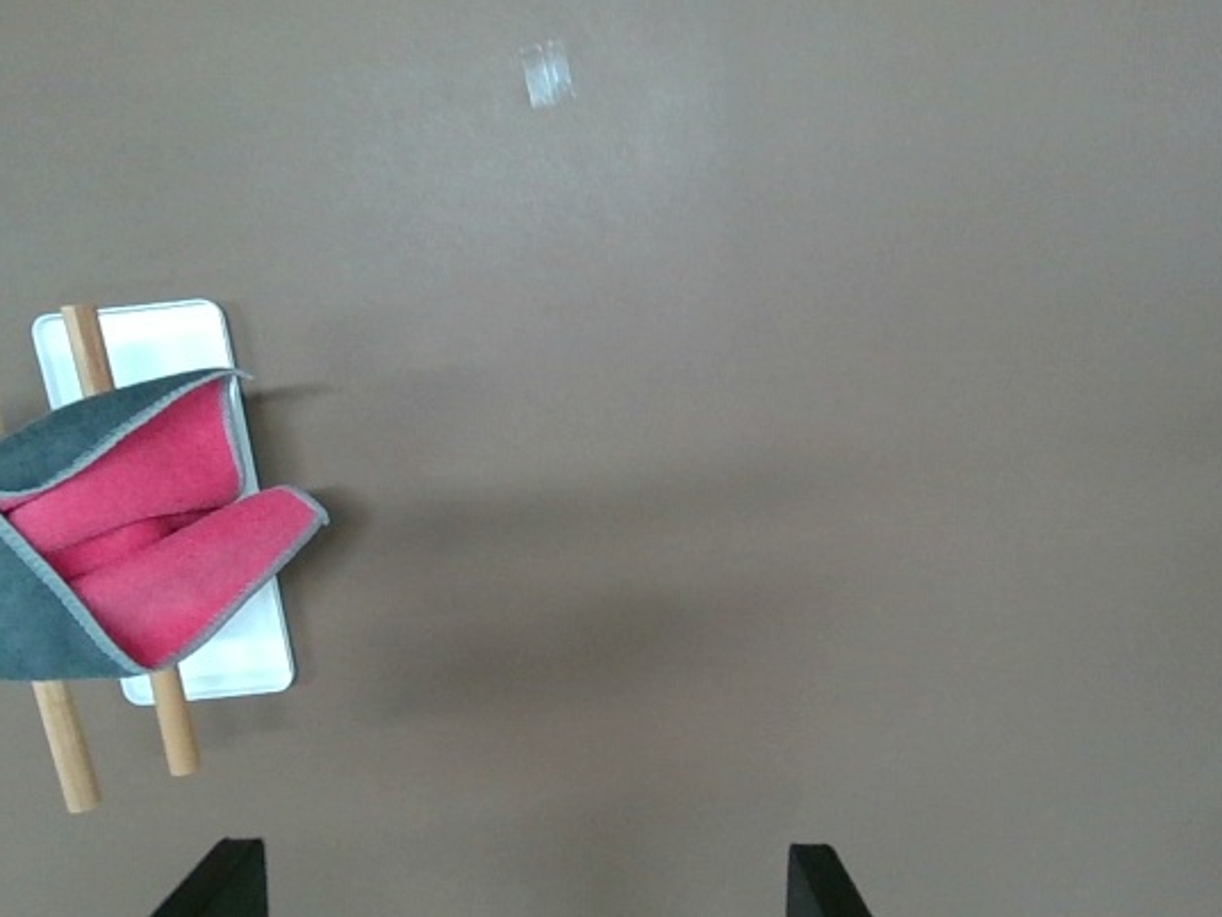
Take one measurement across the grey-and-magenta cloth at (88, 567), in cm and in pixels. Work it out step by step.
Actual size ~ 12.5 cm
Edge pixels: (82, 402), (92, 677)
Apparent size = sqrt((92 - 82)**2 + (677 - 402)**2) = 275 px
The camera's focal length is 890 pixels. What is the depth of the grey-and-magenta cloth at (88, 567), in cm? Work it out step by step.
Distance = focal length * actual size / apparent size = 890 * 12.5 / 275 = 40.5 cm
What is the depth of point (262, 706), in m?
0.56
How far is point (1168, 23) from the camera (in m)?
0.48
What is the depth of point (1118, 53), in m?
0.48
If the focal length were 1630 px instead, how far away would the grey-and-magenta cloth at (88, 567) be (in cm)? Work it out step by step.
Distance = focal length * actual size / apparent size = 1630 * 12.5 / 275 = 74.1 cm
